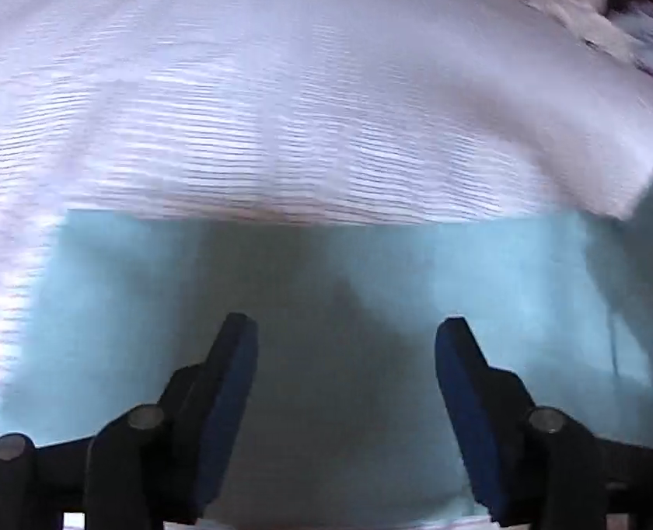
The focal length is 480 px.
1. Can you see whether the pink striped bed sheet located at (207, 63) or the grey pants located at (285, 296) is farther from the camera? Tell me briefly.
The pink striped bed sheet, it's more distant.
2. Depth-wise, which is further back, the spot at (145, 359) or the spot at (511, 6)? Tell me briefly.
The spot at (511, 6).
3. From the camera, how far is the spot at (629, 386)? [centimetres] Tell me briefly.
It's roughly 25.1 centimeters from the lens.
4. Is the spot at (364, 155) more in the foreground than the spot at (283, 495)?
No
